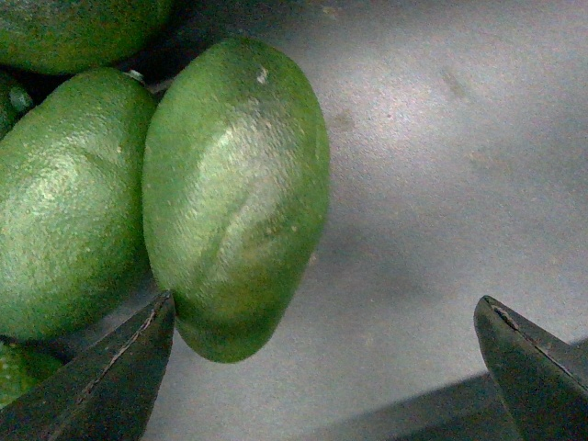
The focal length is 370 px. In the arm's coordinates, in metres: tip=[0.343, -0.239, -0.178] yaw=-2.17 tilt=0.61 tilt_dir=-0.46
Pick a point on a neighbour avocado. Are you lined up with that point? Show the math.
Neighbour avocado: at (64, 203)
Where the gripper would land if it went straight down: (324, 289)
Gap right in the image ~ -0.071 m
Gap up in the image ~ 0.026 m
Image right, in the arm's axes = (cos(yaw), sin(yaw)) = (cos(-2.17), sin(-2.17)) = (-0.564, -0.826)
Image up, in the arm's axes = (-sin(yaw), cos(yaw)) = (0.826, -0.564)
Move = gap right * image right + gap up * image up = -0.071 * (-0.564, -0.826) + 0.026 * (0.826, -0.564) = (0.062, 0.044) m
Target = tip + move = (0.343, -0.239) + (0.062, 0.044) = (0.405, -0.195) m
Distance to move = sqrt(0.062**2 + 0.044**2) = 0.076 m
Lined up (within 0.02 m)? 0.076 >= 0.02, so no
